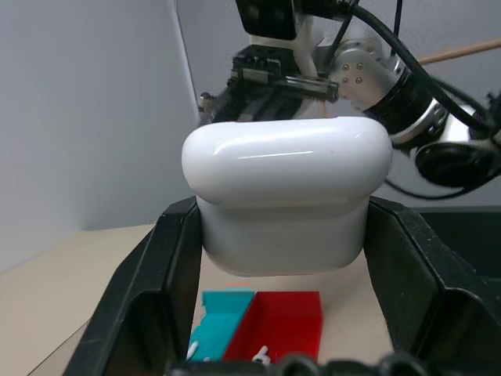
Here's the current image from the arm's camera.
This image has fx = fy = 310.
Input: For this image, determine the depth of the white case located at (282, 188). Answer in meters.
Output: Around 0.072m.
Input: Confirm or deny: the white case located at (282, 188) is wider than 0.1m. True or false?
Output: False.
